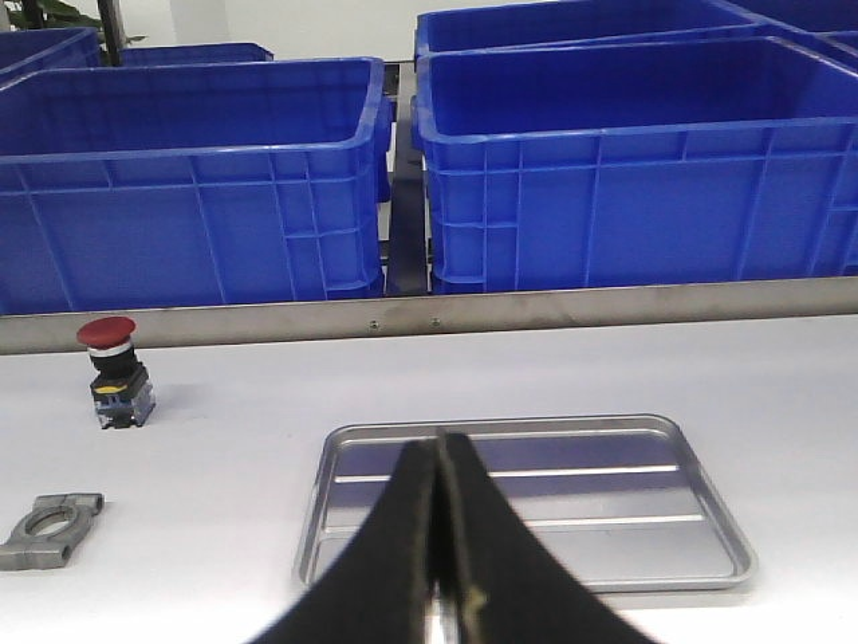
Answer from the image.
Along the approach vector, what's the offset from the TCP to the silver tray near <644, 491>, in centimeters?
Still 23.6 cm.

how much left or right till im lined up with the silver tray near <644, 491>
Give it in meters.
0.126 m right to line up with the silver tray near <644, 491>.

